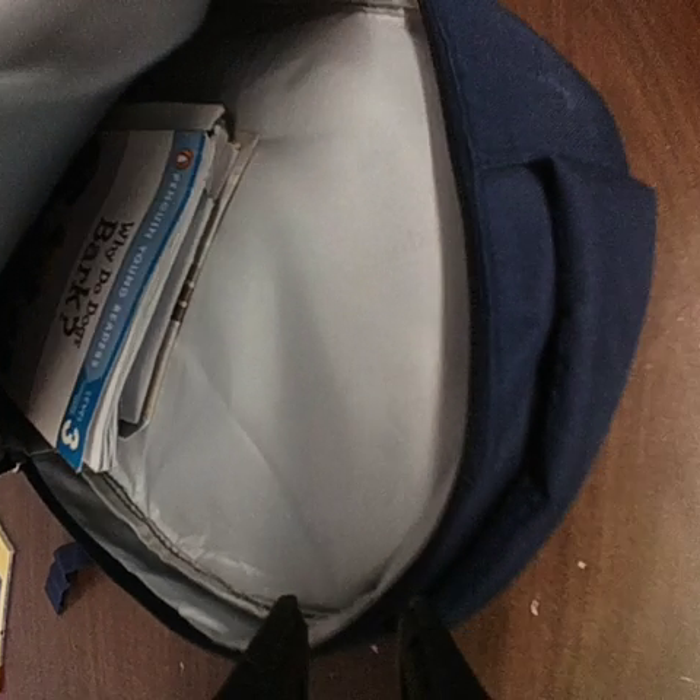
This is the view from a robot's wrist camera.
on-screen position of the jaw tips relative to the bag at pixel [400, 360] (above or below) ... below
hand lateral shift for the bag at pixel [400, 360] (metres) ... right 0.015
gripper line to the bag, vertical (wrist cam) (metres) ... up 0.025
